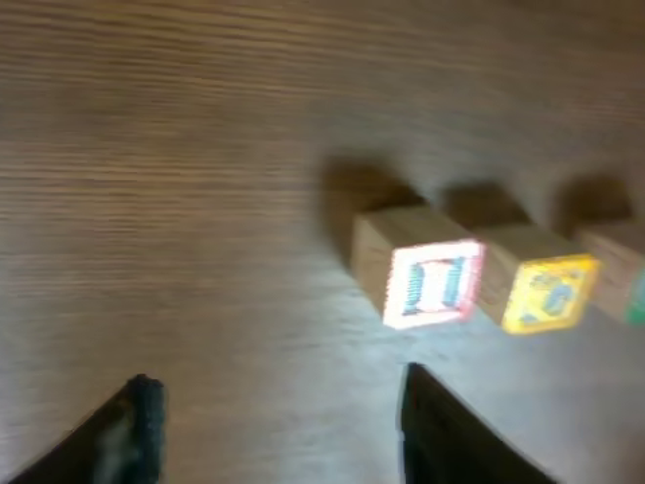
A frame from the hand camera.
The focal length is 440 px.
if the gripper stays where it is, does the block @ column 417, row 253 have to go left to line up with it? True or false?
true

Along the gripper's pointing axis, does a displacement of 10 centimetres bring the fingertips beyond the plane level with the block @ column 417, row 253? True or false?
true

